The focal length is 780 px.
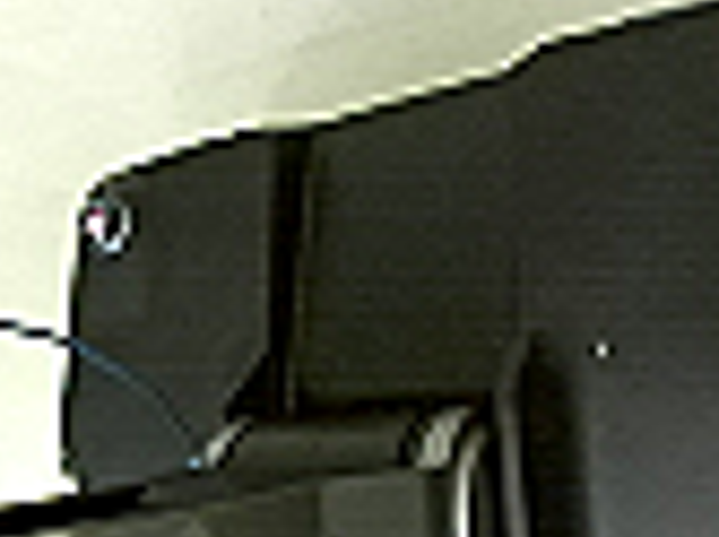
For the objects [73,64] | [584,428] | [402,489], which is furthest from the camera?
[73,64]

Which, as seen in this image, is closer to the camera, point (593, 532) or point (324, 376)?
point (593, 532)

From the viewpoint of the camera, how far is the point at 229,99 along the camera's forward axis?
0.981 metres

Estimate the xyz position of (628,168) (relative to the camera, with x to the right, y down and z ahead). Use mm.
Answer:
(155, -57, 460)

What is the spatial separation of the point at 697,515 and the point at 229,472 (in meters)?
0.245

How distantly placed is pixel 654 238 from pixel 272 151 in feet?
0.988

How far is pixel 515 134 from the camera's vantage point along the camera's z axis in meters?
0.497

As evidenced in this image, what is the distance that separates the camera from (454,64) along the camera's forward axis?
84.0cm

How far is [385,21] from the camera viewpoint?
2.909ft

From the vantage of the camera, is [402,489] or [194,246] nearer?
[402,489]

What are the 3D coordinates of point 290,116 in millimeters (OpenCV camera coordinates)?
(-82, -178, 933)

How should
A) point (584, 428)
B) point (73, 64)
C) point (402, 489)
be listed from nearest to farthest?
1. point (402, 489)
2. point (584, 428)
3. point (73, 64)

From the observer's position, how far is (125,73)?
1.077m

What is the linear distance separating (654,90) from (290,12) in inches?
23.07

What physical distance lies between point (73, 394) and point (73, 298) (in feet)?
0.285

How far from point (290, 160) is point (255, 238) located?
0.071m

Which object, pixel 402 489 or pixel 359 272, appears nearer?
pixel 402 489

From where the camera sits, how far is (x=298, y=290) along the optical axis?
1.987 ft

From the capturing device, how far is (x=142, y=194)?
67.8 centimetres

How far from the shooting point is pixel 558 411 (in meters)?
0.443

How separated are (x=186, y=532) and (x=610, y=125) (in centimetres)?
34.1

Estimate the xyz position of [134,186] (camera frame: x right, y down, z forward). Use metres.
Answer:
(-0.196, -0.072, 0.684)

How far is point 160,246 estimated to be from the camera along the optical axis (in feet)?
2.156
